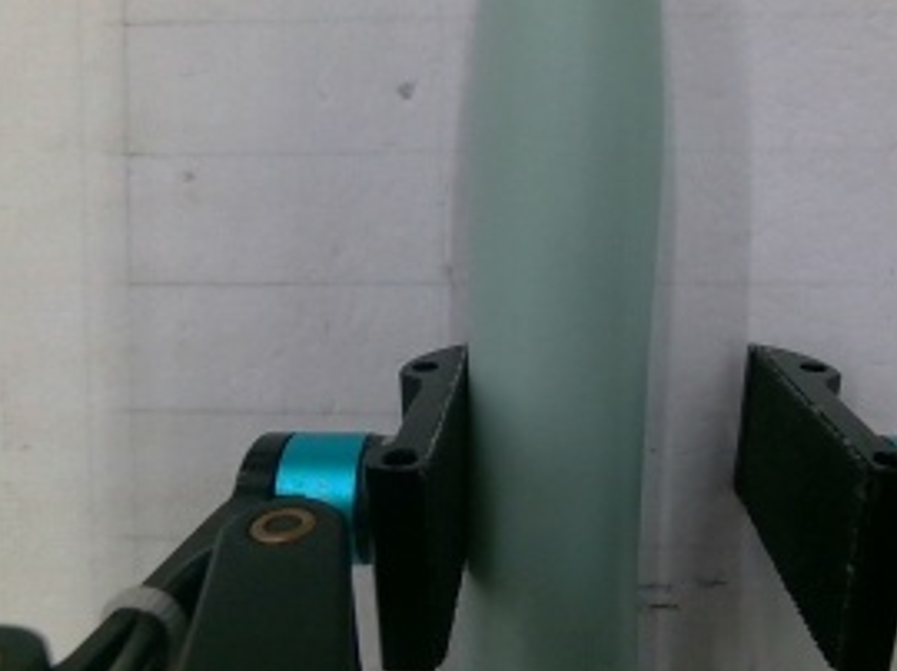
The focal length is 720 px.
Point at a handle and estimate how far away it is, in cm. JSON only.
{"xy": [559, 220], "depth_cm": 7.6}
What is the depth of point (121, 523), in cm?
11.3
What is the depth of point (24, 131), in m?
0.11
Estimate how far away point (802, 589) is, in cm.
7.9
